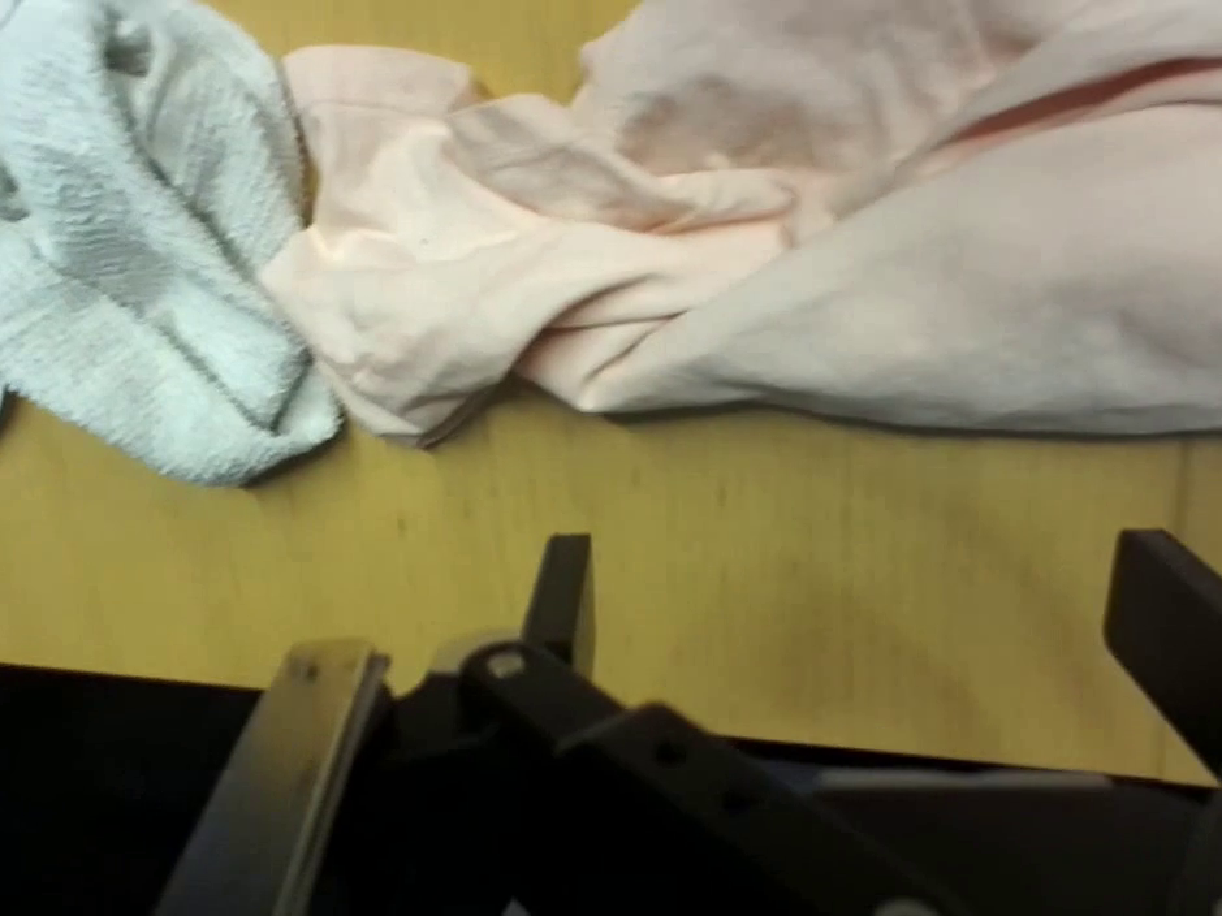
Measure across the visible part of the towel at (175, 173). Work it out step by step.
Real size ≈ 15.8 cm
Edges: (30, 397), (257, 48)
Apparent size = √((257 − 30)² + (397 − 48)²) = 416 px
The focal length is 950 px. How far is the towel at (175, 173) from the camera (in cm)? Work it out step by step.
Depth = focal length × real size ÷ apparent size = 950 × 15.8 ÷ 416 = 36.1 cm
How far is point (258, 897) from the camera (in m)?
0.079
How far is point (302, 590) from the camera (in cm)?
44.5
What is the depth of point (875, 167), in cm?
30.0
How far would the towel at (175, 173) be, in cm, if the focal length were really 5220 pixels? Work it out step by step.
Depth = focal length × real size ÷ apparent size = 5220 × 15.8 ÷ 416 = 198.3 cm
